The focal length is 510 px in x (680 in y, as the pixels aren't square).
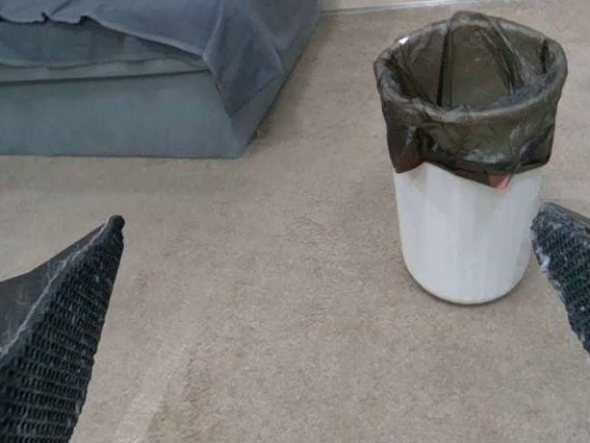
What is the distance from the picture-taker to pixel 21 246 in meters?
0.983

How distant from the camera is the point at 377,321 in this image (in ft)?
2.271

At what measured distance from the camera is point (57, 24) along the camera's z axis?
1035mm

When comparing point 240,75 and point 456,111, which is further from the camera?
point 240,75

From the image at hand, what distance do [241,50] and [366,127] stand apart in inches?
11.17

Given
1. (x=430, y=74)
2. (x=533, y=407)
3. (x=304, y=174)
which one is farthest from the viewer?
(x=304, y=174)

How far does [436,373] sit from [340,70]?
79.1 cm

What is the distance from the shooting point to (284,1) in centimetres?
119.0

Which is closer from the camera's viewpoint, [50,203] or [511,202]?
[511,202]

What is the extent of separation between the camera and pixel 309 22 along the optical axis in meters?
1.462

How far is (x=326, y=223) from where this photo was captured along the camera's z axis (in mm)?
855

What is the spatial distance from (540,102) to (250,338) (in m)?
0.429

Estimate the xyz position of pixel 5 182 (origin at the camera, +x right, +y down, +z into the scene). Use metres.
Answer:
(-0.690, -0.068, 1.183)

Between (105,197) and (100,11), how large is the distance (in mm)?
286

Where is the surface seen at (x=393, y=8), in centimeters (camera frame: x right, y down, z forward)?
(30.1, -48.9, 153.8)

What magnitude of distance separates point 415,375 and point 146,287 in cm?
44.3

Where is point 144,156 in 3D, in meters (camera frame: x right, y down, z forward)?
(-0.347, -0.110, 1.148)

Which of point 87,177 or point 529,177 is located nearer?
point 529,177

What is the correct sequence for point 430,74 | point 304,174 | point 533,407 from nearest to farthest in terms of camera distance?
point 533,407
point 430,74
point 304,174

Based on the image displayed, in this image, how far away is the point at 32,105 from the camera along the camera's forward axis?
120.4cm

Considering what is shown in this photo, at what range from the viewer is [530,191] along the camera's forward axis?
0.638 meters

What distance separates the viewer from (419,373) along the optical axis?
0.624 metres

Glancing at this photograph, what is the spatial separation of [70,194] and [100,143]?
0.496ft
